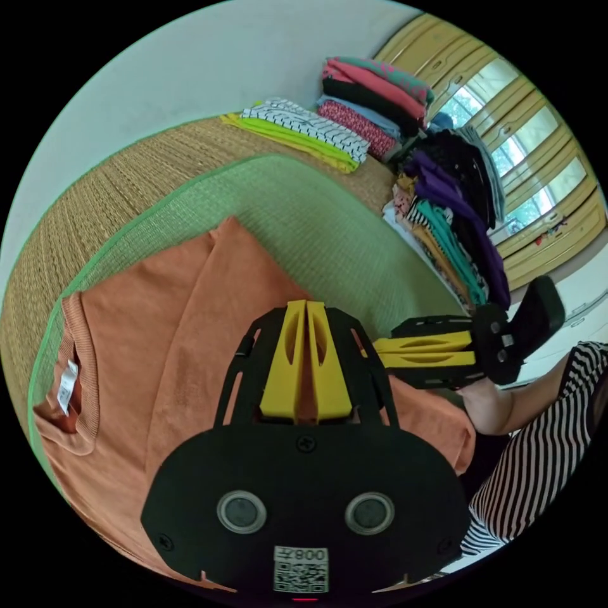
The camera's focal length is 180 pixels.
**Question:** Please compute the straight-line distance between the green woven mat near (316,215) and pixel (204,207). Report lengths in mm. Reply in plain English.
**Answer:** A straight line from the green woven mat near (316,215) to pixel (204,207) would be 175 mm long.

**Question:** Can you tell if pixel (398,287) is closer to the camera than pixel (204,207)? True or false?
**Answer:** false

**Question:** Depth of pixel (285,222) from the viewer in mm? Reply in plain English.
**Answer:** The camera is separated from pixel (285,222) by 240 mm.

